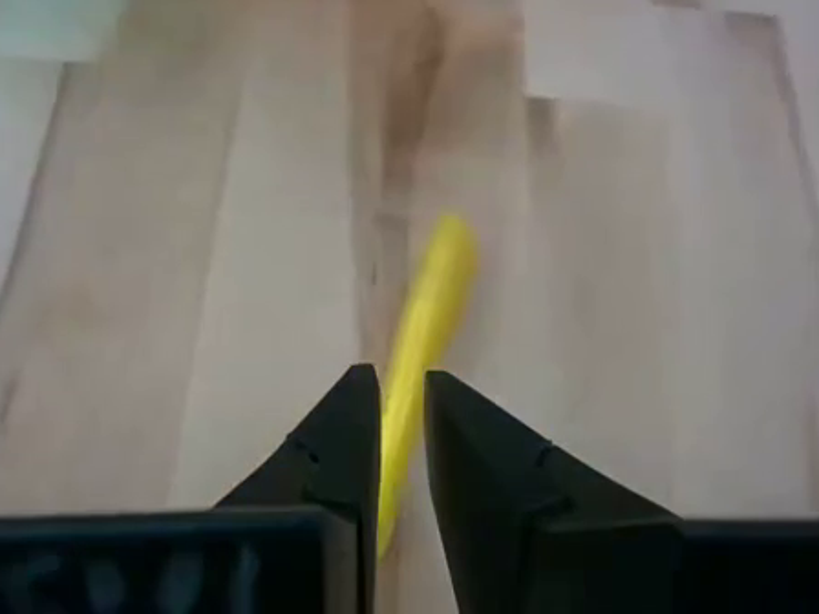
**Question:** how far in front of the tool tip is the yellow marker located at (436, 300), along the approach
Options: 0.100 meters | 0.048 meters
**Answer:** 0.048 meters

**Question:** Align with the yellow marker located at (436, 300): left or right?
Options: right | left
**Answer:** right

